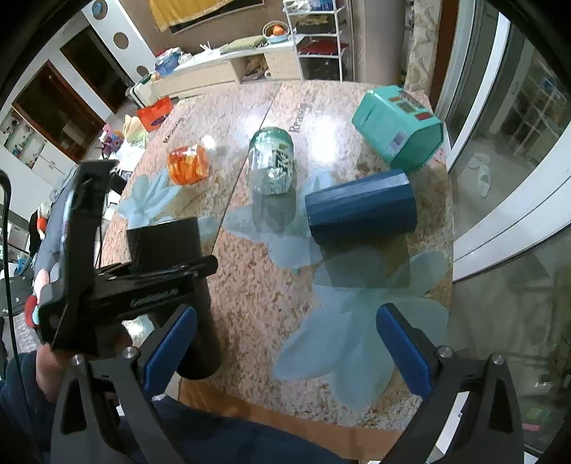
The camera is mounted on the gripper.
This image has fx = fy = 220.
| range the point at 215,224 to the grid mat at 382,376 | not visible |
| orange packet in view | Y |
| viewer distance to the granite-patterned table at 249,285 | 25 centimetres |
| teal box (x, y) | 399,125 |
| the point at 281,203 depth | 27 centimetres |
